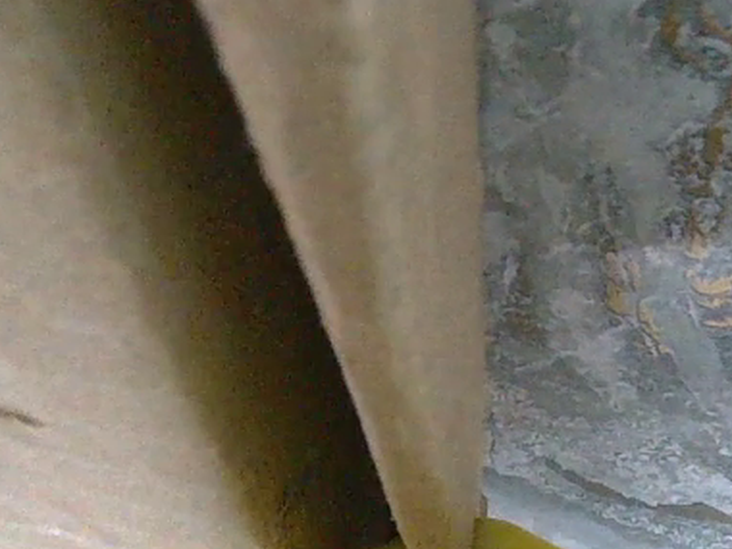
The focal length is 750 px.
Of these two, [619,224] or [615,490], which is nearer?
[619,224]

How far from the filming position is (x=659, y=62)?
76 mm

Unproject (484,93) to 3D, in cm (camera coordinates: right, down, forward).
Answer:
(1.4, -2.2, 8.9)

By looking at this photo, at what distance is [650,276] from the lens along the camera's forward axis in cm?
9.5

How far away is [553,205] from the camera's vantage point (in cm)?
9.5

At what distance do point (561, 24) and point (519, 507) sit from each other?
10.4 centimetres

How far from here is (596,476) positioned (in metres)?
0.130

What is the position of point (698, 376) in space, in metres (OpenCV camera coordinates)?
(0.047, 0.015, 0.102)

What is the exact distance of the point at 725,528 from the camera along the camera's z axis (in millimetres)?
123

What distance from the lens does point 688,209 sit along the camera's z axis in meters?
0.085

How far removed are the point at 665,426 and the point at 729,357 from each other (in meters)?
0.020

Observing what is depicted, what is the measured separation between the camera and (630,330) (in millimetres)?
103

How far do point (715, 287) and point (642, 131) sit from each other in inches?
0.93

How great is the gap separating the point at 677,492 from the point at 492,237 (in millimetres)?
57

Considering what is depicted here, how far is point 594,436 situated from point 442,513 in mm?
60

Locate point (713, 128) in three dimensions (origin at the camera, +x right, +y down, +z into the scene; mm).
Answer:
(37, -16, 77)

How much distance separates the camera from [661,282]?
9.5 cm

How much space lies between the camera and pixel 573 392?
0.118 m

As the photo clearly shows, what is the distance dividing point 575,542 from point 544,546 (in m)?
0.075
